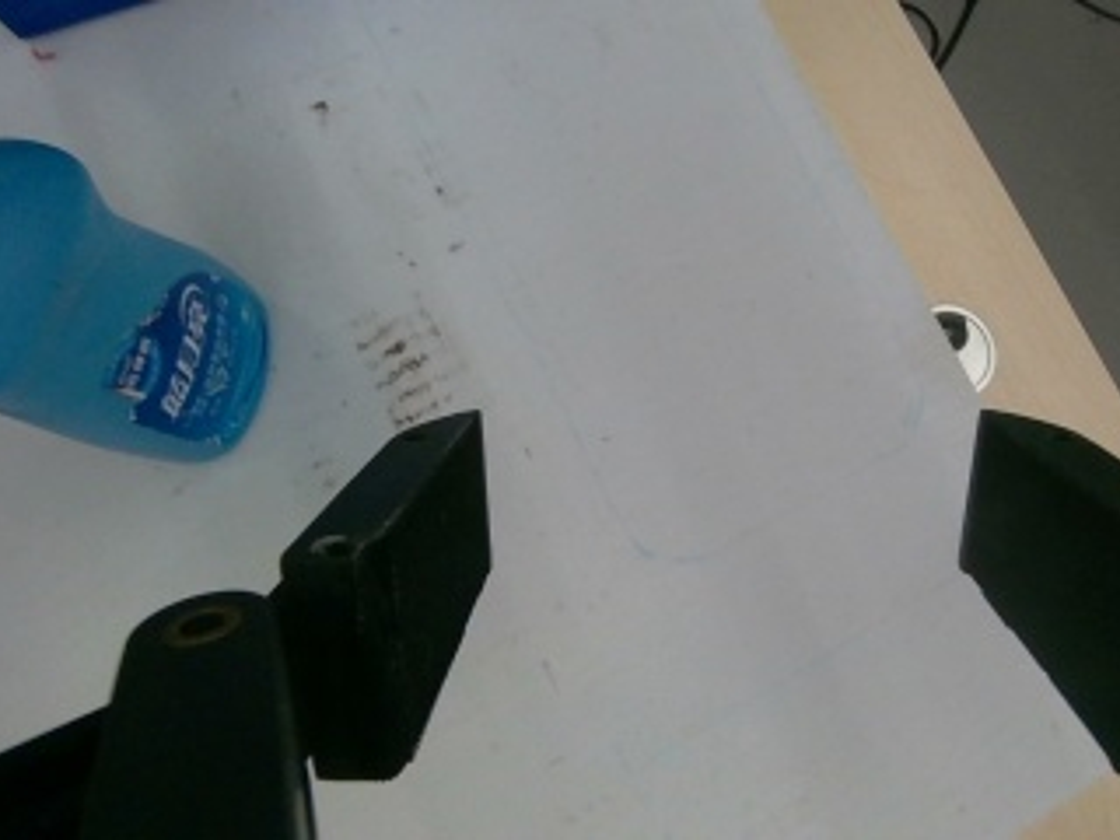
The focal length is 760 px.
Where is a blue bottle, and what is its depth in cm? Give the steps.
Location: (89, 327)
Edges: (52, 429), (106, 208)
Span in the image = √((106 − 52)² + (429 − 208)²) = 228 px
Actual span ≈ 7.5 cm
Depth = focal length × actual span / span in the image = 760 × 7.5 / 228 = 25.0 cm
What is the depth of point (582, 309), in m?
0.394
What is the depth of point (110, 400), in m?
0.258
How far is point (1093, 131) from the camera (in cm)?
121.8
